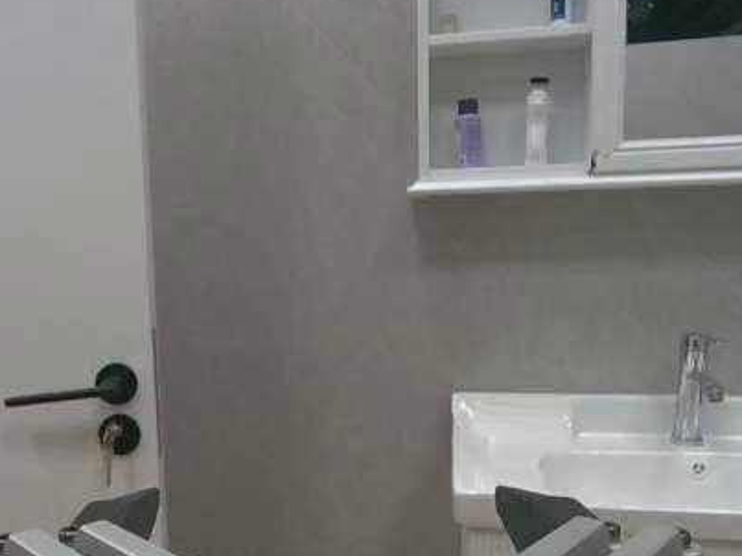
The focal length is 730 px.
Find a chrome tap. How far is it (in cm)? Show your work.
Location: (696, 385)
Opposite edges: (695, 444), (705, 336)
Size in pixels = sqrt((705 - 695)**2 + (444 - 336)**2) = 108 px
True size ~ 18.3 cm
Distance from the camera = focal length * true size / size in pixels = 730 * 18.3 / 108 = 123.7 cm
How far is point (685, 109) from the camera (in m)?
1.123
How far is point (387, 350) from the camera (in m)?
1.348
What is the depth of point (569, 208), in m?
1.247
